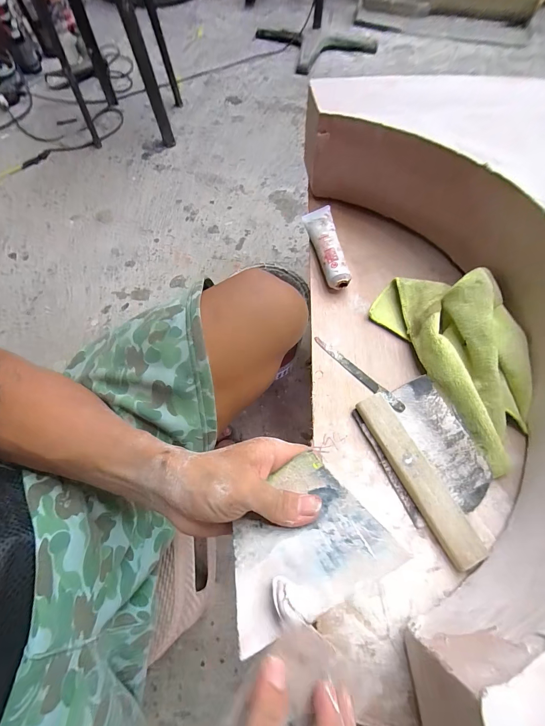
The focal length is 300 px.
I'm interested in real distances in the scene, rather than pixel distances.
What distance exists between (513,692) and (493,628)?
0.05 meters

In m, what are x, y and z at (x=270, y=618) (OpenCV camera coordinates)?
(-0.001, 0.156, 0.184)

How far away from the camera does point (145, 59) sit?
0.82 metres

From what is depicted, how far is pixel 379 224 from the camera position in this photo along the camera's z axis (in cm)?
52.6

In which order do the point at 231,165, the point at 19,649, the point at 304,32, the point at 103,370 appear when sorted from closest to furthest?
the point at 19,649 < the point at 103,370 < the point at 231,165 < the point at 304,32

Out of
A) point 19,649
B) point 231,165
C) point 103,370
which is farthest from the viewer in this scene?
point 231,165

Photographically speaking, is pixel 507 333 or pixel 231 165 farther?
pixel 231 165

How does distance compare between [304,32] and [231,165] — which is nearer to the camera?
[231,165]

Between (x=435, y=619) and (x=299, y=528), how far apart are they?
0.589 ft

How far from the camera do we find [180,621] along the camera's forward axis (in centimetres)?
38.3

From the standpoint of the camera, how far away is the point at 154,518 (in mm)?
362

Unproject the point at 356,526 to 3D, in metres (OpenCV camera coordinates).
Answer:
(0.059, 0.116, 0.214)

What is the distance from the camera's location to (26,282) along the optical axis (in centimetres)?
80.1

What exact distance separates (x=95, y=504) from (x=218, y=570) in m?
0.34

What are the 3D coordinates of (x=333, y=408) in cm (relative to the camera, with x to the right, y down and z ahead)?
(8.0, 6.0, 39.6)

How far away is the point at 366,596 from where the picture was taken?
312mm

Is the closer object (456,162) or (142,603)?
(142,603)

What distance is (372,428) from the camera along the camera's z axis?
37.0 cm

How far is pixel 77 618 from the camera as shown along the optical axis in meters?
0.25

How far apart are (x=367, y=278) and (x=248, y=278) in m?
0.23

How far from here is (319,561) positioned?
203 millimetres

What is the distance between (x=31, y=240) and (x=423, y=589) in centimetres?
116.4

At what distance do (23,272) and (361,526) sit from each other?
1015 millimetres
